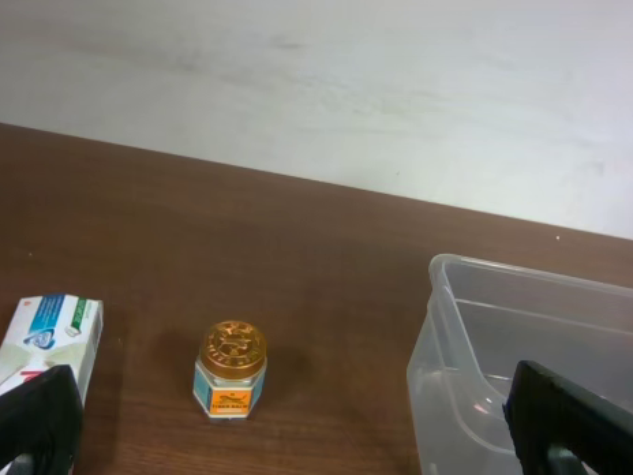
> Roughly how long would you say the small gold-lidded jar is?
(A) 5.9 cm
(B) 2.7 cm
(A) 5.9 cm
> What's the grasp width for the small gold-lidded jar?
(A) 21.5 cm
(B) 12.4 cm
(C) 7.1 cm
(D) 4.1 cm
(D) 4.1 cm
> How far into the scene is the small gold-lidded jar, counting from the camera?
(A) 43.0 cm
(B) 25.5 cm
(B) 25.5 cm
